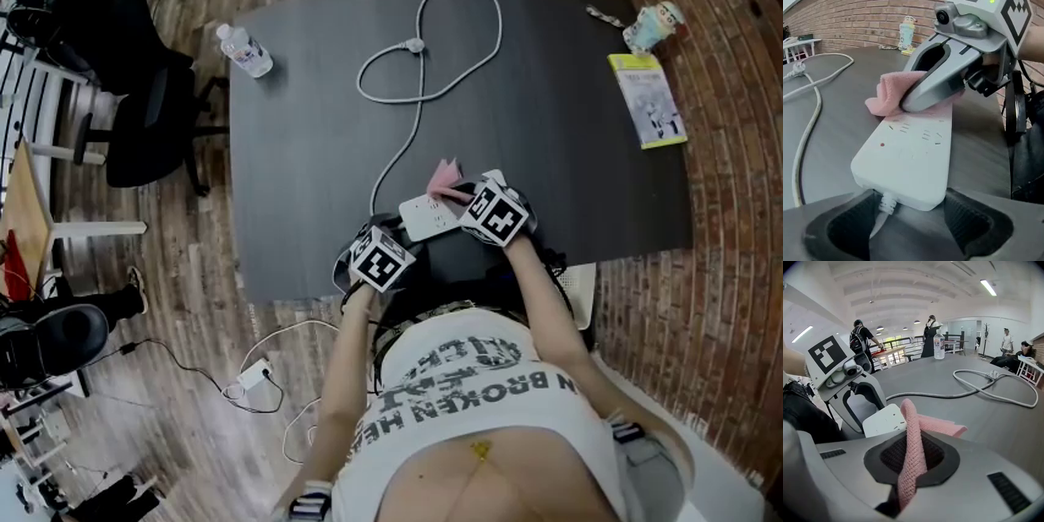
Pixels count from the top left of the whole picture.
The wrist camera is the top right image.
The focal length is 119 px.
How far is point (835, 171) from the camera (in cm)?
11.2
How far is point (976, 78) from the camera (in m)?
0.146
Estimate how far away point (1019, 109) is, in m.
0.165
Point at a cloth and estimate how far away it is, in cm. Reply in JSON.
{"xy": [888, 98], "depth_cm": 12.5}
